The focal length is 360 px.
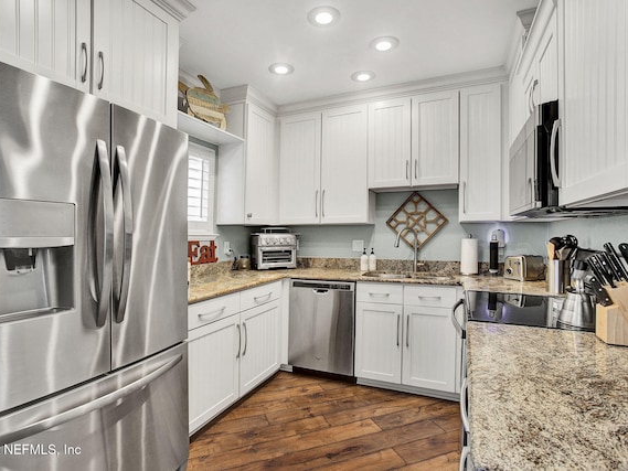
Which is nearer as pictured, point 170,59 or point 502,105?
point 170,59

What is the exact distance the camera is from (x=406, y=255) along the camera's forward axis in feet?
10.9

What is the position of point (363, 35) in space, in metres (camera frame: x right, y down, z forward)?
(0.31, -1.27, 2.27)

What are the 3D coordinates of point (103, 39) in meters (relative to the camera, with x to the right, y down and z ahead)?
(-0.92, -0.86, 1.56)

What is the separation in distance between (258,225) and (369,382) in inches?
69.0

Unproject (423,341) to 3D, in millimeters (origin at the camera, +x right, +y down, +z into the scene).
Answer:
(820, 796, 2688)

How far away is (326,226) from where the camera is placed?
3.62 m

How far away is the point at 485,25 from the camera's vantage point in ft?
7.14

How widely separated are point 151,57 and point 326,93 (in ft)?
5.61

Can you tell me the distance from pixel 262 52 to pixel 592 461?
266 cm

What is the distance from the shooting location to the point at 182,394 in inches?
67.1

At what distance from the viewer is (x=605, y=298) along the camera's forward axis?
4.00 ft

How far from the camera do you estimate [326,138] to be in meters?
3.32

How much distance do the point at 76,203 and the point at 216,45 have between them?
5.63 feet

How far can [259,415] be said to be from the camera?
2383mm

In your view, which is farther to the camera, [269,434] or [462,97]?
[462,97]

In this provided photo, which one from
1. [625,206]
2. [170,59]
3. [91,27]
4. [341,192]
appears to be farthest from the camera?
[341,192]

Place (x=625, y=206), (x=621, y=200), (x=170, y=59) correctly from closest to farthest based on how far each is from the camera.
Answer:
(x=621, y=200) → (x=625, y=206) → (x=170, y=59)

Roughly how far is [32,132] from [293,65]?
201 centimetres

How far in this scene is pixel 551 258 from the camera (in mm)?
2081

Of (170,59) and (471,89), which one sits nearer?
(170,59)

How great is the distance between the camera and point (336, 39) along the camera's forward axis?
2.31 m

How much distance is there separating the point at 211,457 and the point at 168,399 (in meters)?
0.59
